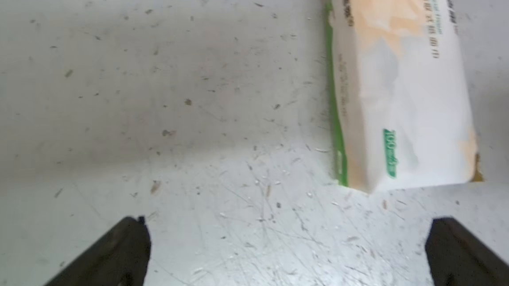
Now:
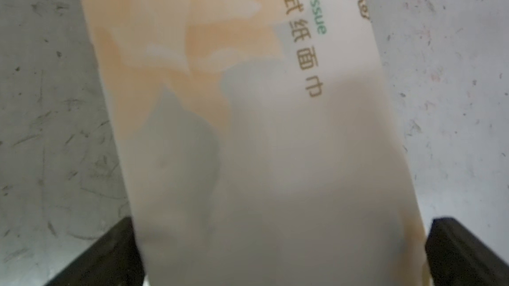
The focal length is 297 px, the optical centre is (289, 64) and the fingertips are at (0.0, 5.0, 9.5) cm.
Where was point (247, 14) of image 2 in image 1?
[412, 18]
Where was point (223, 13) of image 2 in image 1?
[404, 15]
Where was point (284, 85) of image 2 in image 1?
[424, 49]
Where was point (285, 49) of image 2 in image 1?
[425, 35]
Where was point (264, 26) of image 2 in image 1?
[418, 24]
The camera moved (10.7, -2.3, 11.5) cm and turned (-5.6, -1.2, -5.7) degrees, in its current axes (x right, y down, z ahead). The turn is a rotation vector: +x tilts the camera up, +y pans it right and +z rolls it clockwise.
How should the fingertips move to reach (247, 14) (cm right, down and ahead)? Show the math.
Same point in image 1: (412, 18)
Lens distortion: small
Without the rotation = (412, 18) rotated by (5.6, 1.2, 5.7) degrees = (427, 0)
Shift in x = 427 − 247 = 180 px
Pixels from centre = 427 − 289 = 138 px
Depth = (focal length × move right − pixels from centre × move ahead) ÷ shift = (297 × 10.7 − 138 × 11.5) ÷ 180 = (3177.9 − 1587) ÷ 180 = 1590.9 ÷ 180 = 8.8 cm
Right of the camera = (x − centre x) × depth ÷ focal length = (247 − 289) × 8.8 ÷ 297 = -1.2 cm
Down from the camera = (y − centre y) × depth ÷ focal length = (14 − 64) × 8.8 ÷ 297 = -1.5 cm
From the fingertips = (right, down, depth) − fingertips = (-1.2, -1.5, 8.8) − (0.0, 5.0, 9.5) = (-1.2, -6.5, -0.7) cm
Between the fingers? no
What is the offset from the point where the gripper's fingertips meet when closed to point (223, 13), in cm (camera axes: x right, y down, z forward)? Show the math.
Same point in image 1: (404, 15)
Lens distortion: small
Without the rotation = (404, 15) rotated by (5.6, 1.2, 5.7) degrees = (419, -3)
Shift in x = 419 − 223 = 196 px
Pixels from centre = 419 − 289 = 130 px
Depth = (focal length × move right − pixels from centre × move ahead) ÷ shift = (297 × 10.7 − 130 × 11.5) ÷ 196 = (3177.9 − 1495) ÷ 196 = 1682.9 ÷ 196 = 8.6 cm
Right of the camera = (x − centre x) × depth ÷ focal length = (223 − 289) × 8.6 ÷ 297 = -1.9 cm
Down from the camera = (y − centre y) × depth ÷ focal length = (13 − 64) × 8.6 ÷ 297 = -1.5 cm
From the fingertips = (right, down, depth) − fingertips = (-1.9, -1.5, 8.6) − (0.0, 5.0, 9.5) = (-1.9, -6.5, -0.9) cm
Between the fingers? no
